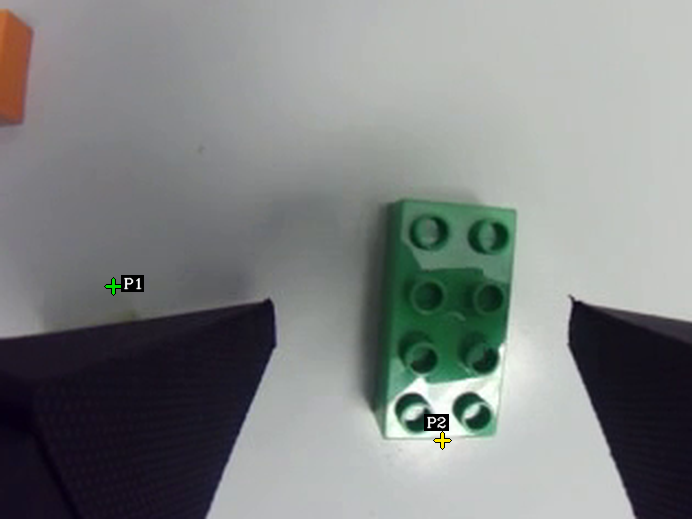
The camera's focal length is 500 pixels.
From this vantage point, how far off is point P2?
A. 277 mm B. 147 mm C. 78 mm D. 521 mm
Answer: B
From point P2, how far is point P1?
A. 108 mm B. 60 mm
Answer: A
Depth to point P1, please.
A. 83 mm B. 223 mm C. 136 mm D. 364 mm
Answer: C
